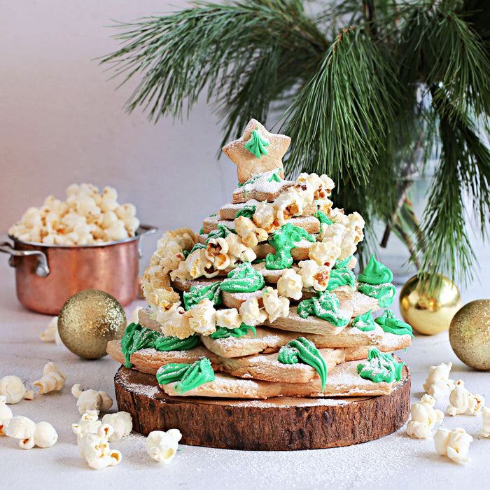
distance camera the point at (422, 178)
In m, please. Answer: 1.098 m
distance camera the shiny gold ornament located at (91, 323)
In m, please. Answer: 0.885 m
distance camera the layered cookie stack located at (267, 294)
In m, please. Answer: 0.703 m
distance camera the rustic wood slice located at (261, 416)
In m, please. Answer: 0.693 m
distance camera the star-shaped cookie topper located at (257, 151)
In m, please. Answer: 0.760 m
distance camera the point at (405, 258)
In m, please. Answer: 1.141 m
